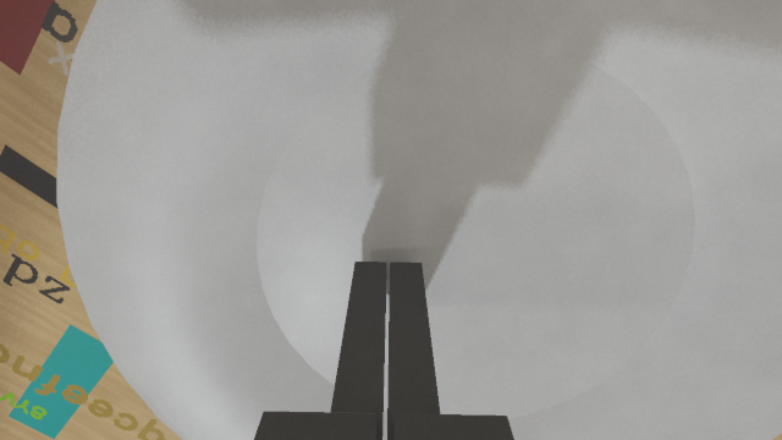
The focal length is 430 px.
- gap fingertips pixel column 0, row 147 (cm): 12
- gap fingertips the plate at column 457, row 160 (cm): 4
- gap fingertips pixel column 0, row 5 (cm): 12
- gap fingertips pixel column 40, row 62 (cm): 11
